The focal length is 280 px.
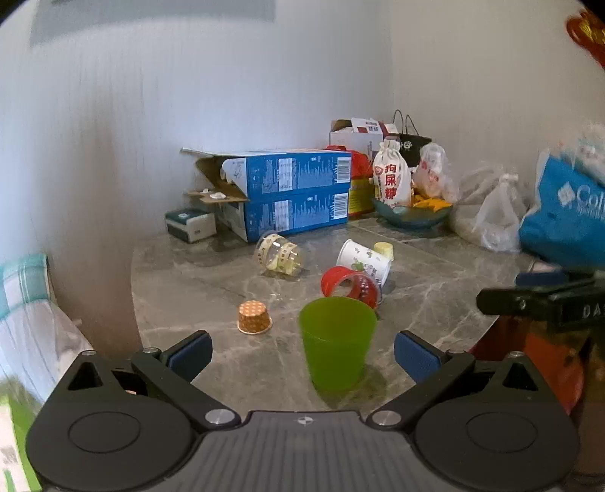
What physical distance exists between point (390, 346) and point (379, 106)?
1.119 meters

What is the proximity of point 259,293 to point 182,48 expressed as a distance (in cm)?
74.7

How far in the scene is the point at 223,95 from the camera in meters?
0.719

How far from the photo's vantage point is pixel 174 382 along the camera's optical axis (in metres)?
0.072

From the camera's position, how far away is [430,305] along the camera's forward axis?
42.3 cm

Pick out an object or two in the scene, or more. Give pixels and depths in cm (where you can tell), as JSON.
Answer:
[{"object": "grey marble table", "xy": [212, 279], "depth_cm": 51.6}, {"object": "tissue box", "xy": [191, 223], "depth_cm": 67.3}, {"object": "green plastic cup", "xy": [337, 340]}]

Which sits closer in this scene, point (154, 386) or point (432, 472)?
point (432, 472)

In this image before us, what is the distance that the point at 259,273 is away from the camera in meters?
0.533

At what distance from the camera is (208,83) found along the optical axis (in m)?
0.676

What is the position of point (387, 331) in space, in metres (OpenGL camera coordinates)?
(0.118, -0.086, -0.372)

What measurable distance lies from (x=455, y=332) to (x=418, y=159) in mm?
910

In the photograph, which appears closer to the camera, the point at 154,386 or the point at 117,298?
the point at 154,386

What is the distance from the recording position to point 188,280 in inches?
20.22

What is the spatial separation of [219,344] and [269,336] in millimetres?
68

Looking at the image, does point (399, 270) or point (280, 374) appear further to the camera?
point (399, 270)

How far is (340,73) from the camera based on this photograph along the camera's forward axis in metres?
0.908

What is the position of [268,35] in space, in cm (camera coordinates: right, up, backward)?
(-11.2, 77.7, -69.9)

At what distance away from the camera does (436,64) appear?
2.794 ft
